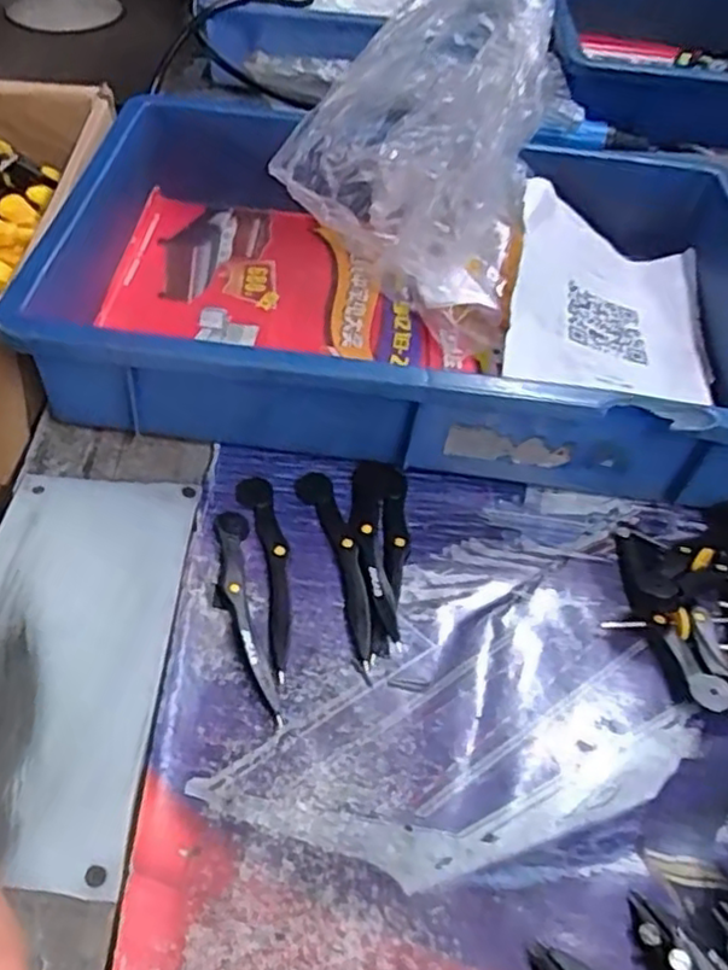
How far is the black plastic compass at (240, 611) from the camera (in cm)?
37.6
